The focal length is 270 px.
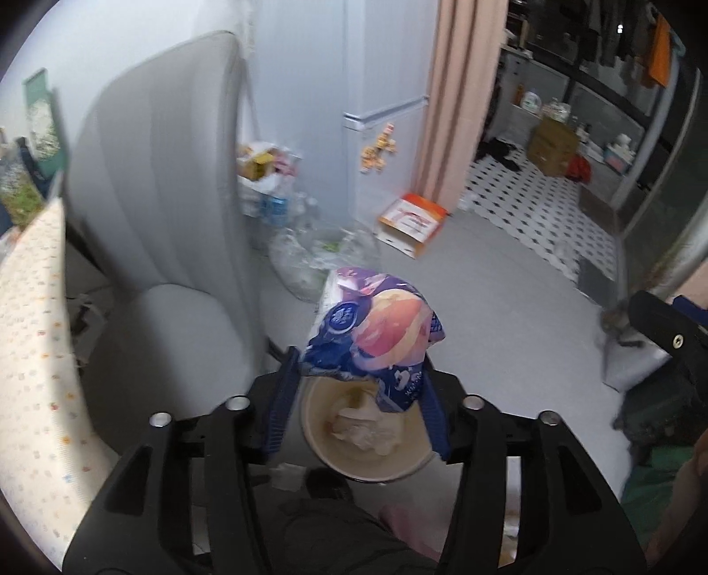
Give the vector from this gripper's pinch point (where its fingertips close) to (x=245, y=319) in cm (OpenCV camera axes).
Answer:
(-15.7, 1.7, 24.3)

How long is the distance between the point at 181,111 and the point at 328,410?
660 mm

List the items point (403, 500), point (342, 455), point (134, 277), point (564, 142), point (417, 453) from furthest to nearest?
point (564, 142) > point (403, 500) > point (342, 455) > point (134, 277) > point (417, 453)

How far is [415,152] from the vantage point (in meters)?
1.06

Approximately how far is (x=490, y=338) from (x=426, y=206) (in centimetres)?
63.7

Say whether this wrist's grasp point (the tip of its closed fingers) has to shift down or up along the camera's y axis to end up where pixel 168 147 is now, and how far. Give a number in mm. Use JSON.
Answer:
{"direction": "up", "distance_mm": 232}

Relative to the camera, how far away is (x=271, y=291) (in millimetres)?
1022

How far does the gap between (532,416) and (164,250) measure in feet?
3.92

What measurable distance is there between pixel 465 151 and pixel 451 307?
0.64 meters

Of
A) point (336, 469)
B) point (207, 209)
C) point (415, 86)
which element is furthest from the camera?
point (415, 86)

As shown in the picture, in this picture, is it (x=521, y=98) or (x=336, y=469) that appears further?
(x=521, y=98)

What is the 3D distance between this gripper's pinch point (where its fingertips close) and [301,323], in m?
0.85

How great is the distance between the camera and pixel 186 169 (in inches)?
11.61

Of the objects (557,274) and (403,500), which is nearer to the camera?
(403,500)

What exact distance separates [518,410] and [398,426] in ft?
1.69

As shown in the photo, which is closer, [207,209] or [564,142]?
[207,209]

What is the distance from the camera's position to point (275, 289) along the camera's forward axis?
1025 millimetres

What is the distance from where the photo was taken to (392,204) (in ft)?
3.78

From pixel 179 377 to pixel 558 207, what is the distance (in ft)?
7.17

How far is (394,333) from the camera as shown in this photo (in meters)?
0.10

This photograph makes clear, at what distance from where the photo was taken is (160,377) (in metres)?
0.39

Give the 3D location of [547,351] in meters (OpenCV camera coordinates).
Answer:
(0.794, 0.278, 0.883)

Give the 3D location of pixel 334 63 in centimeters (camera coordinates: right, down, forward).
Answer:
(-5.2, -59.3, 55.4)

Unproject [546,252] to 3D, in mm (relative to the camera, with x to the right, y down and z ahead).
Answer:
(1046, -166, 1200)

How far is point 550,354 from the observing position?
0.88m

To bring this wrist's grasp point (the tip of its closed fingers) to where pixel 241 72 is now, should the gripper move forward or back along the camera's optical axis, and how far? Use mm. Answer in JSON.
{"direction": "forward", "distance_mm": 93}

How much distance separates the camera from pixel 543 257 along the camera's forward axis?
1.18 metres
